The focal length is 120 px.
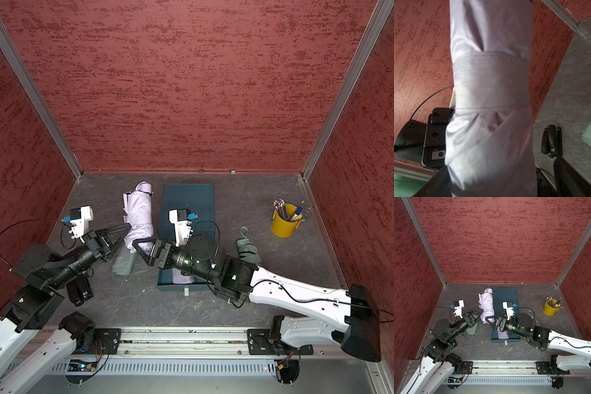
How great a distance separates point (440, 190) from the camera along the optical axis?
0.07 metres

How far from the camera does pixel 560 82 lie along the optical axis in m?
0.55

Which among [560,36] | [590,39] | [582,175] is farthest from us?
[560,36]

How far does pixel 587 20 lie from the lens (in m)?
0.54

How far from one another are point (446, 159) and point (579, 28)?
31.62 inches

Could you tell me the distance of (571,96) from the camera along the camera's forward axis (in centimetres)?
45.4

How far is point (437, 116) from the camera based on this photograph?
0.565 feet

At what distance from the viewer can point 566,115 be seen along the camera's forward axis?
443mm

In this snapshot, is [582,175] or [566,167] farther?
[582,175]

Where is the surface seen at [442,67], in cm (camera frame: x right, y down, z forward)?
(-22.4, -13.5, 56.3)

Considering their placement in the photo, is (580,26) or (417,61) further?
(580,26)

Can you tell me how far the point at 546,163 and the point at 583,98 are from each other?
0.28m

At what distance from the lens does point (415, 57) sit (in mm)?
541

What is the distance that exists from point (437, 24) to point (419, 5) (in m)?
0.09

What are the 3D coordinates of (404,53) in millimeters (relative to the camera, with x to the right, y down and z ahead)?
(-365, -177, 533)

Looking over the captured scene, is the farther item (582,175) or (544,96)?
(544,96)

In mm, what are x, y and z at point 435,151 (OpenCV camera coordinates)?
(-73, 65, 163)

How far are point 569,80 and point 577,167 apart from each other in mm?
337

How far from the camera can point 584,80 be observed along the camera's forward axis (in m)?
0.42

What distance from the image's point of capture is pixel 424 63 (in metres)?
0.55

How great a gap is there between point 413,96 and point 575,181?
636 millimetres

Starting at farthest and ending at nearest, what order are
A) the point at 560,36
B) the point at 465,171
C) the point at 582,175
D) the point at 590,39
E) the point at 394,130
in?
the point at 560,36 > the point at 394,130 > the point at 590,39 > the point at 582,175 > the point at 465,171
